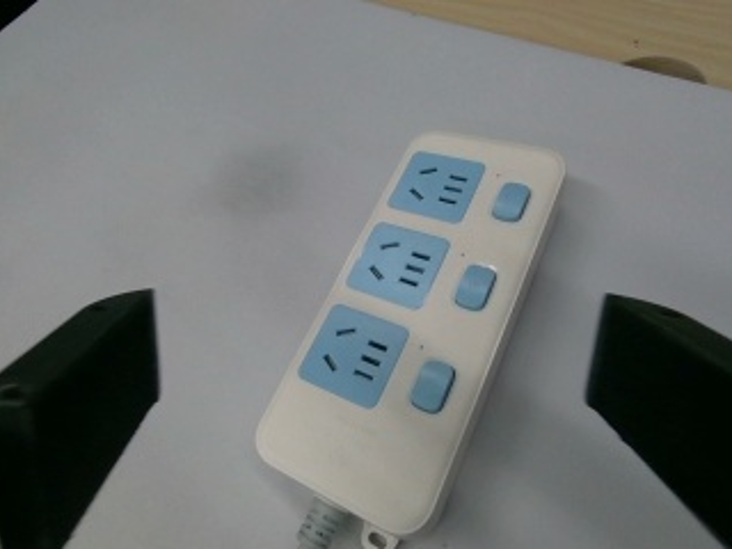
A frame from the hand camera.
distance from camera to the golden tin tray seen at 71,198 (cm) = not in this picture
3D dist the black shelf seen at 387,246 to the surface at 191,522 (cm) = black shelf not found
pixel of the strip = 417,332
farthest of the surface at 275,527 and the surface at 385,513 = surface at 275,527
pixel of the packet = not in view
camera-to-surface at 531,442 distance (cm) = 19.0
